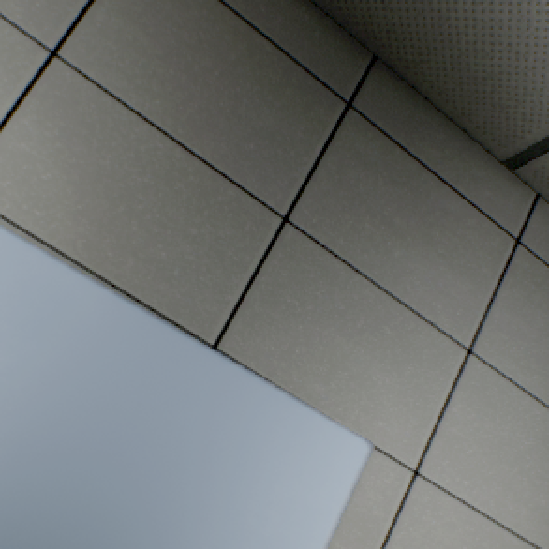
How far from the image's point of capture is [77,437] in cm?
144

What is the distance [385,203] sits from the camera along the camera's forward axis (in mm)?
2163

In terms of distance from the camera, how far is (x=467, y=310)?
7.20 feet

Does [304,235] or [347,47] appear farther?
[347,47]

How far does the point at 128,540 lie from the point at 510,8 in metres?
1.81

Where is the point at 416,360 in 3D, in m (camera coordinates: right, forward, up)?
(0.49, 2.06, -0.31)

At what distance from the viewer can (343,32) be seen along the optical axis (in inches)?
88.9

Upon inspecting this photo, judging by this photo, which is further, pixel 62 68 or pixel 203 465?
pixel 62 68

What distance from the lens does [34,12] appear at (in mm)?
1854

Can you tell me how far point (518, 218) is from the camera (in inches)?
93.7

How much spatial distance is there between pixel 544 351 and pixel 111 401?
1.64 meters

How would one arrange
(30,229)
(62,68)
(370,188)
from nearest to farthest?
(30,229), (62,68), (370,188)

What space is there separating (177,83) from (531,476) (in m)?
1.81

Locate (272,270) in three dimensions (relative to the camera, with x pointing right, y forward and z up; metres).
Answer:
(-0.01, 1.94, 0.00)

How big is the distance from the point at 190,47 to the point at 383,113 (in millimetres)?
691

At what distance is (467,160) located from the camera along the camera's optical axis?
235cm

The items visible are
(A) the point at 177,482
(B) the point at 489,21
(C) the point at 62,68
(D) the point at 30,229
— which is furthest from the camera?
(B) the point at 489,21

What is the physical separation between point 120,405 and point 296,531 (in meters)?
0.58

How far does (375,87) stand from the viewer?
226 cm

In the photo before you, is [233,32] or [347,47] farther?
[347,47]

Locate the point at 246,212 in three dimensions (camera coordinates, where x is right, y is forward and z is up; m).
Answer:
(-0.09, 1.95, 0.17)

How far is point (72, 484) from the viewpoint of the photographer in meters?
1.40

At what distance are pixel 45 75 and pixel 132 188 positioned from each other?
0.38 metres
